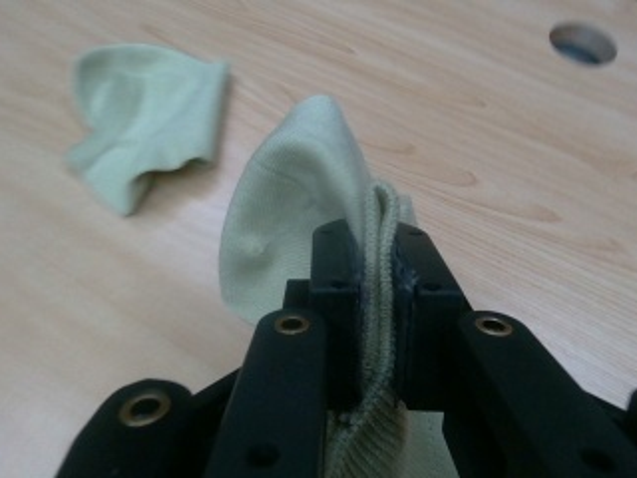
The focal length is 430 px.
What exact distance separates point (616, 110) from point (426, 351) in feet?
0.964

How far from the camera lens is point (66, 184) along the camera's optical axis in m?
0.246

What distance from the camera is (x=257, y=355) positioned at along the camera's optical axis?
6.6 centimetres

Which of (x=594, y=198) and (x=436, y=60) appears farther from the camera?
(x=436, y=60)

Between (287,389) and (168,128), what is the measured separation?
22.3 cm

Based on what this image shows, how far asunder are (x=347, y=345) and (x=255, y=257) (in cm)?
8.9

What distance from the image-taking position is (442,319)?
7.7 cm

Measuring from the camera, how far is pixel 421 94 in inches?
11.31

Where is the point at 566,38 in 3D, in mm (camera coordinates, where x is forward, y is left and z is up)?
(320, -186, 150)

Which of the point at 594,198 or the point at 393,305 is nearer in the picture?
the point at 393,305

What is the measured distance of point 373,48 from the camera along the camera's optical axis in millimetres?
308

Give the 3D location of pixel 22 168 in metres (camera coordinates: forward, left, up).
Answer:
(0.250, 0.171, 0.041)

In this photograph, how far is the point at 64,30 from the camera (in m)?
0.308

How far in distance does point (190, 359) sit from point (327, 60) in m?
0.216

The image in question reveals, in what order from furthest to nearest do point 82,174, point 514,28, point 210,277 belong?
point 514,28
point 82,174
point 210,277

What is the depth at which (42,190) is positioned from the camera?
0.243 metres

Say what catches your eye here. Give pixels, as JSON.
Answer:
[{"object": "pale green sock", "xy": [301, 190]}]

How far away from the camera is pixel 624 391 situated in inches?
7.84
